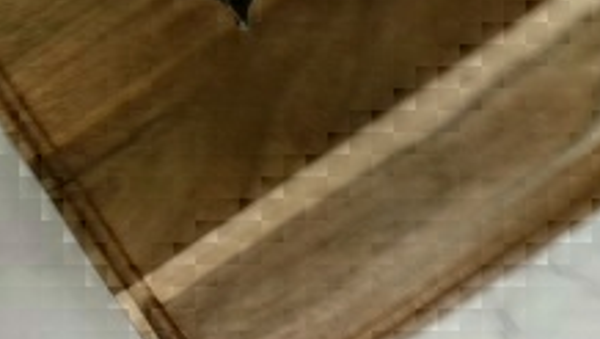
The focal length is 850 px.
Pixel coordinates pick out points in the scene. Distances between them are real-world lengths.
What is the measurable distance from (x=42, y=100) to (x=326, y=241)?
0.488ft

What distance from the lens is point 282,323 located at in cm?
38.3

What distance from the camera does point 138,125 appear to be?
0.396 meters

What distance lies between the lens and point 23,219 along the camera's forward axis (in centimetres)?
40.5

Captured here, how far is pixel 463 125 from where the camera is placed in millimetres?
396

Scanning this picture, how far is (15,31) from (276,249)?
6.38 inches

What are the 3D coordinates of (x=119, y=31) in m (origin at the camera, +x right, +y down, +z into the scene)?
(-0.085, -0.065, 0.403)

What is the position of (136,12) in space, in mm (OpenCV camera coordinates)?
(-78, -75, 404)

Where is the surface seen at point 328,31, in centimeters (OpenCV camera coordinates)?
(1.4, -6.5, 40.2)

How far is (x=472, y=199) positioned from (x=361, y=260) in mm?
58

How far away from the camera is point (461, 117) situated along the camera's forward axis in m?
0.397

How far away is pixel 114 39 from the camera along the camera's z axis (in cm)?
40.3

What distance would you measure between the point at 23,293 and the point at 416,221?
0.189 m

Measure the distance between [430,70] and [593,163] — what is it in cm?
8.6

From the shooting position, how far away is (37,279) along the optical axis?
401 mm

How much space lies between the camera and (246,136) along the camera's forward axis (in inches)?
15.55

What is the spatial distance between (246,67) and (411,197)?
3.86 inches

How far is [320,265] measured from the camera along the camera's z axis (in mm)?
387
